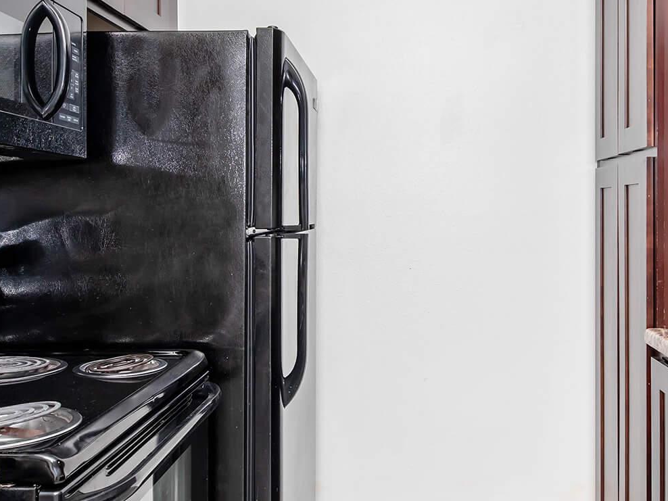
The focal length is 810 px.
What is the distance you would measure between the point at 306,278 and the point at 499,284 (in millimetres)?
811

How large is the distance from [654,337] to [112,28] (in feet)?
5.54

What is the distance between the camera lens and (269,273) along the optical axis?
1.96 m

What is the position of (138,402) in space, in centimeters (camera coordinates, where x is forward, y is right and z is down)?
(143, -32, 25)

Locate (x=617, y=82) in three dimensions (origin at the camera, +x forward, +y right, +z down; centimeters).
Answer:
(235, 87, -51)

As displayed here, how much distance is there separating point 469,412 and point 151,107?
5.12 ft

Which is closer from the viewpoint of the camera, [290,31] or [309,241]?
[309,241]

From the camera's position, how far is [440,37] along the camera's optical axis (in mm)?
2757

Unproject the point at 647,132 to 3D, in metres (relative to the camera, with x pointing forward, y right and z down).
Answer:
(2.03, 0.83, -0.31)

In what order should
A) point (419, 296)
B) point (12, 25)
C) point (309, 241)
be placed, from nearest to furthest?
1. point (12, 25)
2. point (309, 241)
3. point (419, 296)

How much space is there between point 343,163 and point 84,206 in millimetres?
1089

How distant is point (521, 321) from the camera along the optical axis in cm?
278

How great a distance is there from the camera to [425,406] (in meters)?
2.84

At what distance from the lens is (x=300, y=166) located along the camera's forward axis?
226cm

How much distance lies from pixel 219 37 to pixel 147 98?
0.22 metres

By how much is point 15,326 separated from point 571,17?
1.98 meters

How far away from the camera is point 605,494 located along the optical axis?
2612 mm

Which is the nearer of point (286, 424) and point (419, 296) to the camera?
point (286, 424)

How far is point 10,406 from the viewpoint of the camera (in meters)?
1.41

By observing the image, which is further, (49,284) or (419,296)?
(419,296)

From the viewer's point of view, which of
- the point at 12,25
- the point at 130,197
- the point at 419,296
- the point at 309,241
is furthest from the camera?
the point at 419,296

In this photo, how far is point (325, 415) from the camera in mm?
2886

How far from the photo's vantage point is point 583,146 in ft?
8.90
